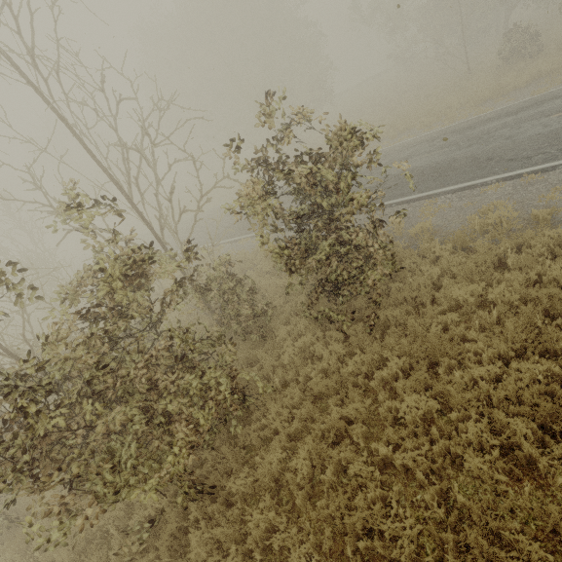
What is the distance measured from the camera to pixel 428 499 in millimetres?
4595

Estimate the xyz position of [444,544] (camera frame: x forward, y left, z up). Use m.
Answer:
(4.32, -2.28, -3.68)

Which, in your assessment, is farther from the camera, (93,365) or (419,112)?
(419,112)

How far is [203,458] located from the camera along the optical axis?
6986mm

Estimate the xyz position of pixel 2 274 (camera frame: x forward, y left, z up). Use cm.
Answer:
(415, 362, 9)

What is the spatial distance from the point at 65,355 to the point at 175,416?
2282 mm

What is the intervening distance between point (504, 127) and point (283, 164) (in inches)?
448

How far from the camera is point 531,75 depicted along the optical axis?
50.9ft

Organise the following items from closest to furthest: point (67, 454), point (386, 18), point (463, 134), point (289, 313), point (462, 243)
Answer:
point (67, 454) < point (462, 243) < point (289, 313) < point (463, 134) < point (386, 18)

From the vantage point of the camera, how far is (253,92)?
83.2 feet

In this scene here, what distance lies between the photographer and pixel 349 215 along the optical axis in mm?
5452

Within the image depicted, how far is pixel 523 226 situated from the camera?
8031mm

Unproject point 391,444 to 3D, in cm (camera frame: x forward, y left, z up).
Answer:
(567, -202, -299)

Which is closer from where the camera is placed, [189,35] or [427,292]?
[427,292]

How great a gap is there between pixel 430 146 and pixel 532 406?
517 inches

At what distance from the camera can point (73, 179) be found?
4.99 metres

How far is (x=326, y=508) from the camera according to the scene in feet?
17.3

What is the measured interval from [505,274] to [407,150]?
433 inches

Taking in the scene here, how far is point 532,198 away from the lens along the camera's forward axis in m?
8.71

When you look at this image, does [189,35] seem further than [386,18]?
Yes

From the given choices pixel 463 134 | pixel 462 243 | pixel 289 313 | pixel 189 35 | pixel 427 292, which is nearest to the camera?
pixel 427 292

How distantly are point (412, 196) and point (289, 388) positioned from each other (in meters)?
8.77
